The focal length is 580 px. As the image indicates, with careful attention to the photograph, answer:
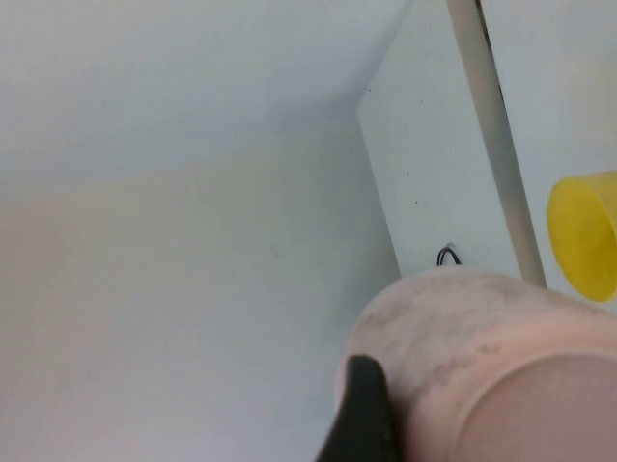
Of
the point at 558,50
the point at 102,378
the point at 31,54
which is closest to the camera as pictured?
the point at 558,50

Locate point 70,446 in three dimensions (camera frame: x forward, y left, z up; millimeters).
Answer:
(1231, 499, -453)

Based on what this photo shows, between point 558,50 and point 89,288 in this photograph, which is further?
point 89,288

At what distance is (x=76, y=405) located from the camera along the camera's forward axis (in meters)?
1.24

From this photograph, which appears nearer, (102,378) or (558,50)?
(558,50)

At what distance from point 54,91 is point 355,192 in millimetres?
769

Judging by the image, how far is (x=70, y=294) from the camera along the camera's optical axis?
124.9cm

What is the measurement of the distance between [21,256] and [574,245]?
115.0 centimetres

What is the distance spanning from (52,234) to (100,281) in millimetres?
139

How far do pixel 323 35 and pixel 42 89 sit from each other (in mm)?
391

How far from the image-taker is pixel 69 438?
48.48 inches

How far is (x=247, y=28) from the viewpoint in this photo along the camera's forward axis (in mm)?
764

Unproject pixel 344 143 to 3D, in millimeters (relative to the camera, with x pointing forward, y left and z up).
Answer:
(1403, -85, 210)

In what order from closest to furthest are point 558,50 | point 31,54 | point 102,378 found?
point 558,50 < point 31,54 < point 102,378

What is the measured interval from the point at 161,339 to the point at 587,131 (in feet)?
3.33

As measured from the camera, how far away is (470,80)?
718 millimetres

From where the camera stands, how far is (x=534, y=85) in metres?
0.56

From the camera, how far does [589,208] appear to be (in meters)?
0.37

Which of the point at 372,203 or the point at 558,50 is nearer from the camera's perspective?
the point at 558,50

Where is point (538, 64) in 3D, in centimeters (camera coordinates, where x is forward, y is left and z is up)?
(54.8, -21.1, 15.4)

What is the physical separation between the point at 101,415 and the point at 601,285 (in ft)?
3.72

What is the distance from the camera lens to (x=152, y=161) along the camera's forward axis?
121.1 centimetres

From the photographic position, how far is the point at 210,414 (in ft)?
4.24
